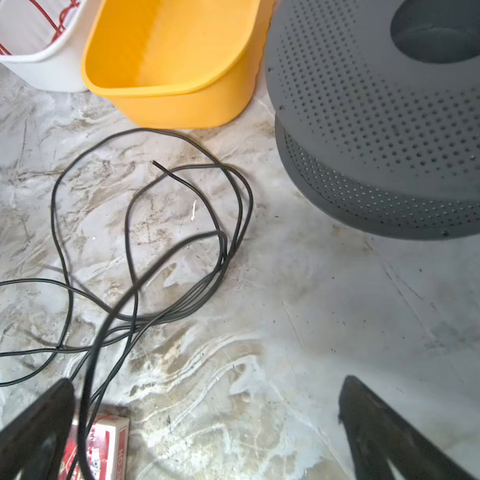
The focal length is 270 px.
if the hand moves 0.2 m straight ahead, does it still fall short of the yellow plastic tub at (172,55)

Yes.

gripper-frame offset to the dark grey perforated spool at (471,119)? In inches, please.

You'd move 5.0 in right, 3.0 in up and 2.9 in forward.

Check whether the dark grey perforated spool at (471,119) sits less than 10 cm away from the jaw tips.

No.

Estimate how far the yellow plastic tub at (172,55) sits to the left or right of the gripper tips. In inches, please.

1.4 in left, roughly.

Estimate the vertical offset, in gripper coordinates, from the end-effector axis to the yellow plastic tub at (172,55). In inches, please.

The up/down offset of the yellow plastic tub at (172,55) from the tool axis, in the gripper's own frame, is 4.7 in up.

